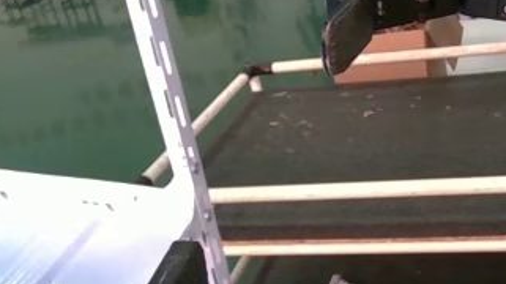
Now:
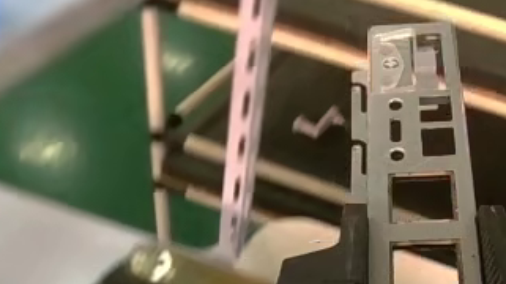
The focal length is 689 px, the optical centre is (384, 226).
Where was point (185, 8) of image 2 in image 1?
hidden
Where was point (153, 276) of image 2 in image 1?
out of view
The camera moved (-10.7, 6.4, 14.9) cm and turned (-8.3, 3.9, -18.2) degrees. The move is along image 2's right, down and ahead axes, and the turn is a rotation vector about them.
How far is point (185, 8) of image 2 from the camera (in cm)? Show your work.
In image 1: hidden, so can't triangulate
Depth ≈ 111.0 cm
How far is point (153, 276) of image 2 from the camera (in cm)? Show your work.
In image 1: out of view, so can't triangulate
Depth ≈ 54.6 cm
